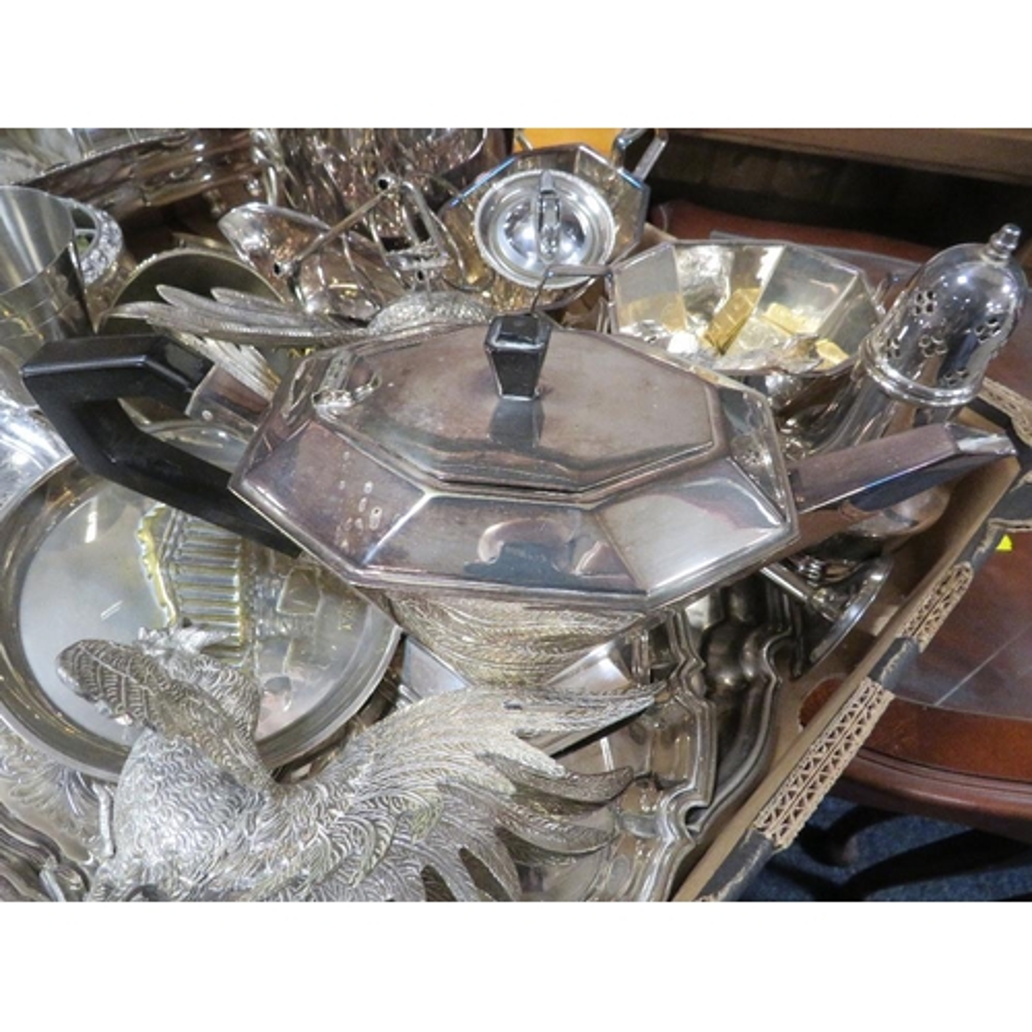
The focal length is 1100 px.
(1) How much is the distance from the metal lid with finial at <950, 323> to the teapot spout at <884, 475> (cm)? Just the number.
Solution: 8.3
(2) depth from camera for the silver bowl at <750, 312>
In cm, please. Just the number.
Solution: 48.4
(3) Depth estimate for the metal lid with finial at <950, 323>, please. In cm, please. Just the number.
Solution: 36.3
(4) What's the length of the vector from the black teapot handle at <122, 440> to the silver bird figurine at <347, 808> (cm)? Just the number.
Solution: 13.1
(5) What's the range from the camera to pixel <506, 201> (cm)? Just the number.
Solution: 49.3
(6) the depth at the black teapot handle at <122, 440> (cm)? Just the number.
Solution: 33.7
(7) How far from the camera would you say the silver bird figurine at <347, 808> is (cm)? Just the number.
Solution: 31.3
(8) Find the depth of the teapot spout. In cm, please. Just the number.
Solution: 31.2
